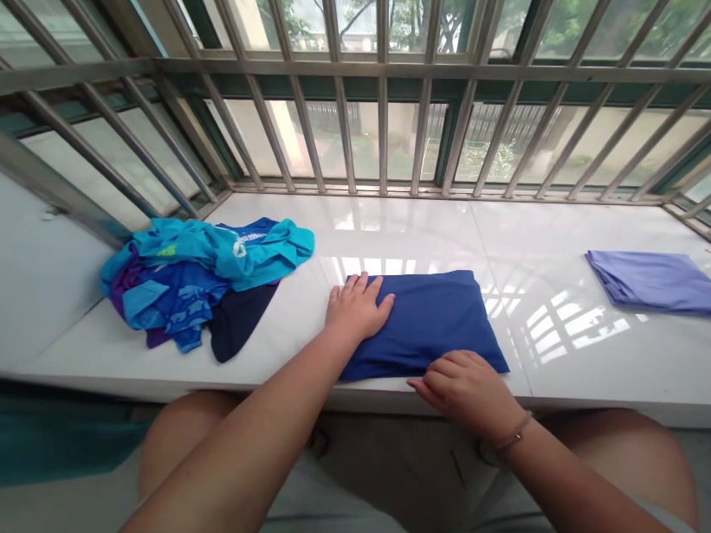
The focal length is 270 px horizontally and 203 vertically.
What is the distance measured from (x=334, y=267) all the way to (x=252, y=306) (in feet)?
2.64

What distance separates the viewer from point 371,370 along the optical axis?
0.47m

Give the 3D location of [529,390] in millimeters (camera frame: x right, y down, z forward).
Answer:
(277, 260, 428)

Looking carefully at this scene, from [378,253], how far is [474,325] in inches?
32.38

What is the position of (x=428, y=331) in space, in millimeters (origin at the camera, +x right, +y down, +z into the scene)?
(130, 148, 479)

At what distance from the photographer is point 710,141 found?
54.8 cm

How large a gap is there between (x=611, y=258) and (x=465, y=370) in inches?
20.87

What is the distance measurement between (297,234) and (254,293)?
199 millimetres

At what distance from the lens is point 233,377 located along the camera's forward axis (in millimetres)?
507

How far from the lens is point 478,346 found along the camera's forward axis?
1.470 feet

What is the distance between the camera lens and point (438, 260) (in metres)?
1.29

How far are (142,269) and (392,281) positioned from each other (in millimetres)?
497

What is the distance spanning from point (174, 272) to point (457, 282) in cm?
55.5

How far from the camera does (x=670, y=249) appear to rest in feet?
2.15

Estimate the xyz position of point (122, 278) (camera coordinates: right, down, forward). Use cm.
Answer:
(-43.1, 2.3, 57.7)

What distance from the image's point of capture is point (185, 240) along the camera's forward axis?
0.58 m

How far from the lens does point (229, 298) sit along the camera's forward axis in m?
0.59

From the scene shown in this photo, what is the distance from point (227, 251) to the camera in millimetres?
550
